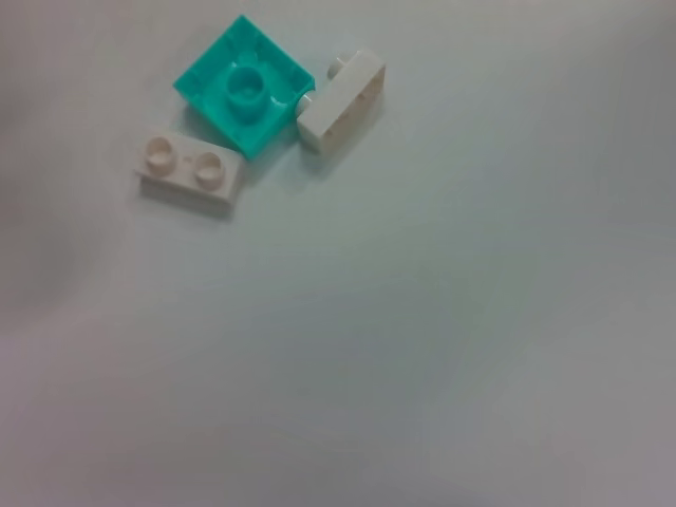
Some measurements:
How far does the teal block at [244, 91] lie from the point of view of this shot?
206 millimeters
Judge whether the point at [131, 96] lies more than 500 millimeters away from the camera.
no
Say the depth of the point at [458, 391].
198 millimeters
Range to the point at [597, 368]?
199 millimeters
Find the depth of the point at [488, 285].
202 millimeters
